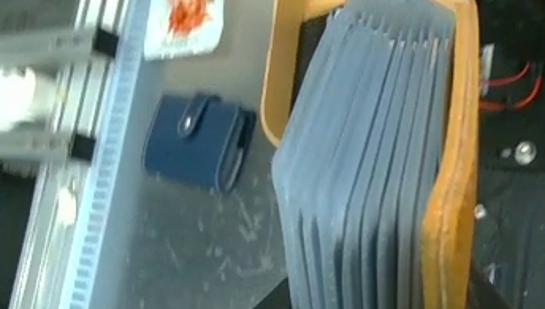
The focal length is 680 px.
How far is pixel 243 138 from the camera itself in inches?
23.56

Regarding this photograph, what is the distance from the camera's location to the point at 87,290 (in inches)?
27.14

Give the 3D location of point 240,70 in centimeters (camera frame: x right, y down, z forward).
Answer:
(-2.5, -7.3, 62.2)

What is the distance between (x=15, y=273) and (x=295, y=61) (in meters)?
0.440

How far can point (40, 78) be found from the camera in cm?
83.1

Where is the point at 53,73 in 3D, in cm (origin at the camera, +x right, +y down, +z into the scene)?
(-23.3, -8.8, 81.9)

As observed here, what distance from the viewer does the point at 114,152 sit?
2.333 feet

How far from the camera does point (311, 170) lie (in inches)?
3.38

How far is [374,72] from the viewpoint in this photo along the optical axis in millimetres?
100

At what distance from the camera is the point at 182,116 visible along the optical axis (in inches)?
24.76

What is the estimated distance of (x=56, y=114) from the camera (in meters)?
0.791

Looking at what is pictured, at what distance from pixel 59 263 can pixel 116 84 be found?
0.610 feet

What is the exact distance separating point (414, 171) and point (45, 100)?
0.778m

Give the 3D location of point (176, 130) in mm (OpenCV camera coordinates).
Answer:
(-79, -20, 625)

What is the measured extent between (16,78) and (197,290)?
40.2cm

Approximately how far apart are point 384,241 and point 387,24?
0.147 feet

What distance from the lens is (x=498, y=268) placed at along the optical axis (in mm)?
425

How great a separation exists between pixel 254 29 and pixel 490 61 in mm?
234
